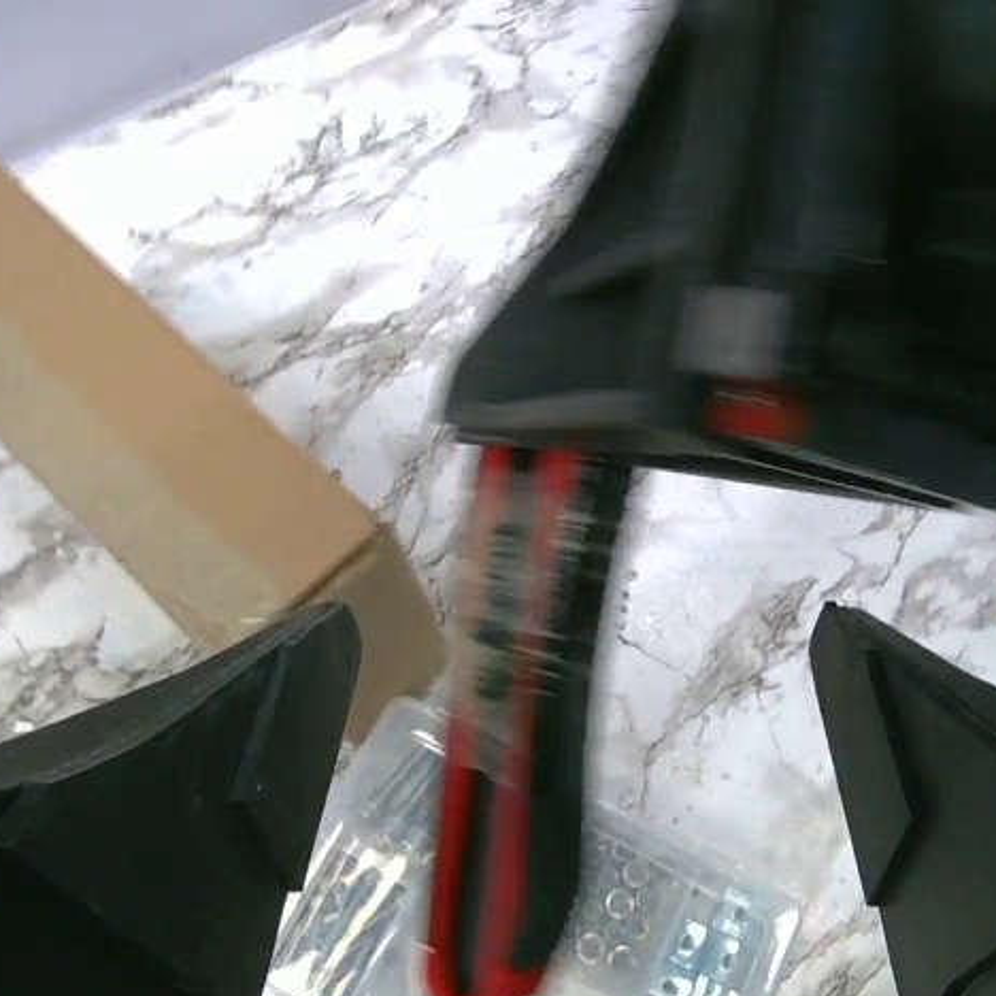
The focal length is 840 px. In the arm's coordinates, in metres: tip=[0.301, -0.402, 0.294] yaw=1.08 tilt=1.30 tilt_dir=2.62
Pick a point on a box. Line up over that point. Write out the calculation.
Box: pixel (216, 511)
Where the gripper would land: (584, 626)
Offset right in the picture ≈ -0.104 m
Offset up in the picture ≈ 0.059 m
Picture right, in the arm's axes = (cos(yaw), sin(yaw)) = (cos(1.08), sin(1.08)) = (0.471, 0.882)
Picture up, in the arm's axes = (-sin(yaw), cos(yaw)) = (-0.882, 0.471)
Move = offset right · picture right + offset up · picture up = -0.104 · (0.471, 0.882) + 0.059 · (-0.882, 0.471) = (-0.101, -0.064) m
Target = tip + move = (0.301, -0.402) + (-0.101, -0.064) = (0.200, -0.466) m
Distance to move = √((-0.101)² + (-0.064)²) = 0.120 m
Already lined up (within 0.02 m)? 0.120 ≥ 0.02, so no
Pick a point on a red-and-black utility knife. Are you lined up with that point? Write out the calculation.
Red-and-black utility knife: pixel (545, 516)
Where the gripper would land: (584, 626)
Offset right in the picture ≈ -0.007 m
Offset up in the picture ≈ 0.018 m
Picture right, in the arm's axes = (cos(yaw), sin(yaw)) = (cos(1.08), sin(1.08)) = (0.471, 0.882)
Picture up, in the arm's axes = (-sin(yaw), cos(yaw)) = (-0.882, 0.471)
Move = offset right · picture right + offset up · picture up = -0.007 · (0.471, 0.882) + 0.018 · (-0.882, 0.471) = (-0.019, 0.002) m
Target = tip + move = (0.301, -0.402) + (-0.019, 0.002) = (0.282, -0.400) m
Distance to move = √((-0.019)² + 0.002²) = 0.019 m
Lined up (within 0.02 m)? 0.019 < 0.02, so yes
